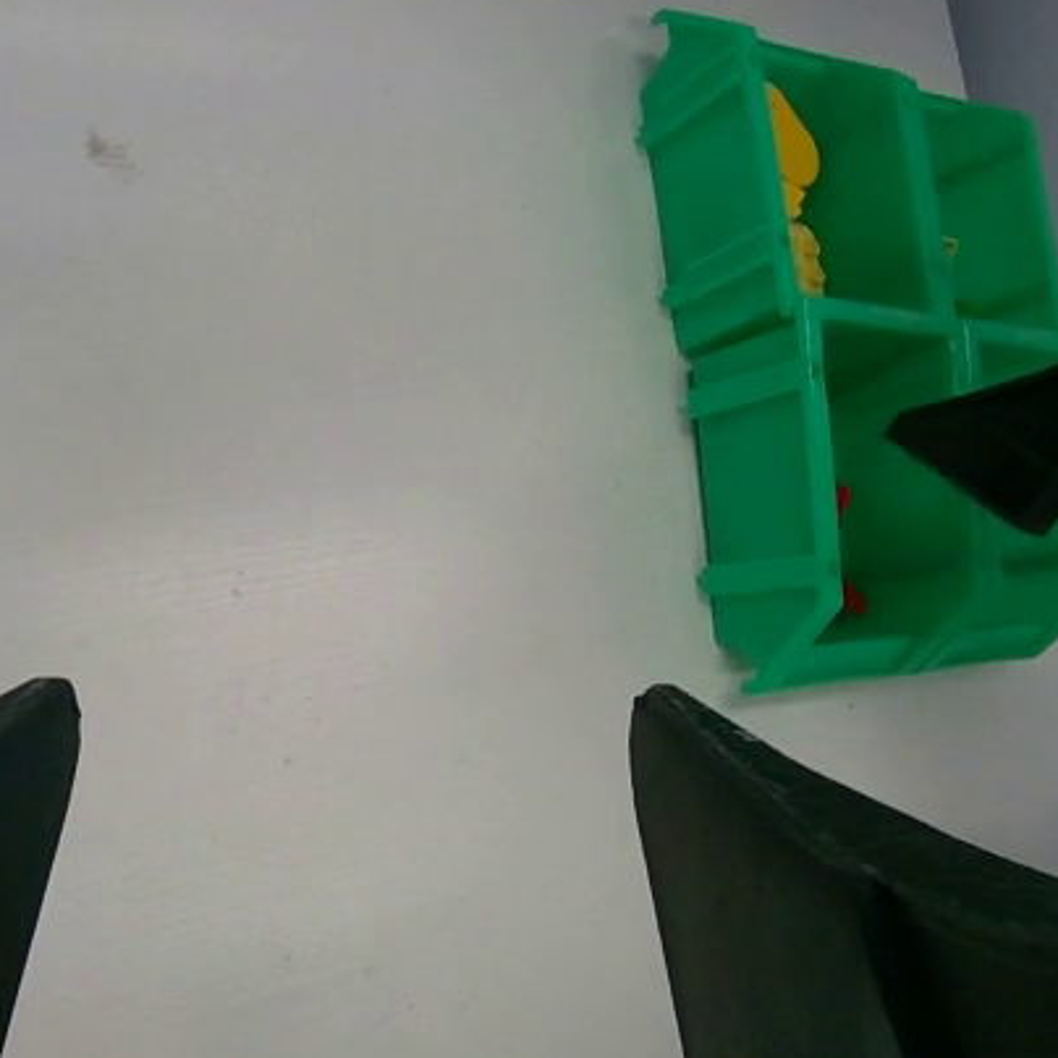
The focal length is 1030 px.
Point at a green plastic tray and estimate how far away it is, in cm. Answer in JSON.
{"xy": [923, 320], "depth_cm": 49.8}
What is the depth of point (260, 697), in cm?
39.1
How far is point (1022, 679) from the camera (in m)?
0.64
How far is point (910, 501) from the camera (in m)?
0.54
